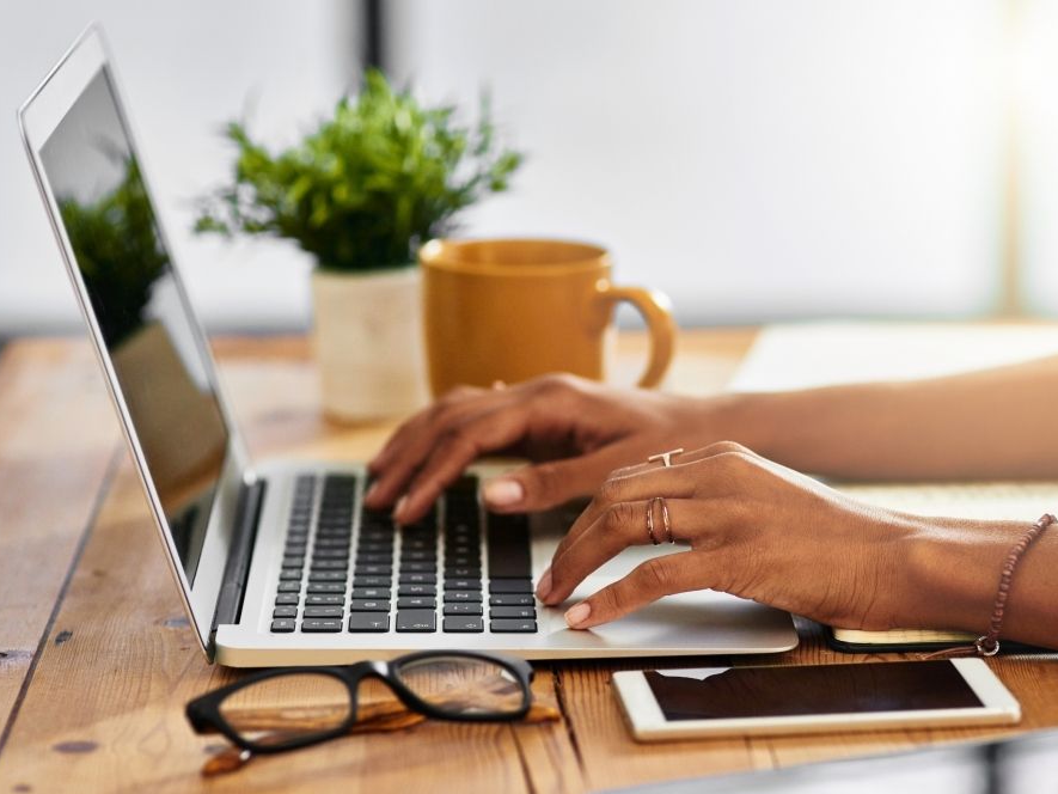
> Farther one, the white smartphone at (812,698) or the yellow ceramic mug at (527,312)? Answer in JSON.
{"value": "yellow ceramic mug"}
> At what distance from the camera does the eyeglasses at (342,707) appear (cm)? A rough figure will do. Answer in JSON.
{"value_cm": 82}
> How far is the laptop keyboard at (401,567) from me, looking through this camera (cm)? A rough figure will do. Answer in JSON.
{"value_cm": 95}
> Give an estimate of the distance between the white smartphone at (812,698) and the laptop keyboard at (401,567). (Unit: cm) A rough figure will do. Answer in JSON.
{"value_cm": 20}
> From the camera's point of view, which is nearer: the point at (342,404) or the point at (968,709)? Answer in JSON.
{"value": "point at (968,709)"}
> I'm wondering how far the eyeglasses at (342,707) is from the yellow ceramic mug at (527,312). (Unit: cm) A rough figure will do. Answer in JSON.
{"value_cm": 37}
> How far from the point at (342,404) is the point at (968,709) (cm)? A rough figure will do. Answer in JSON.
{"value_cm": 49}
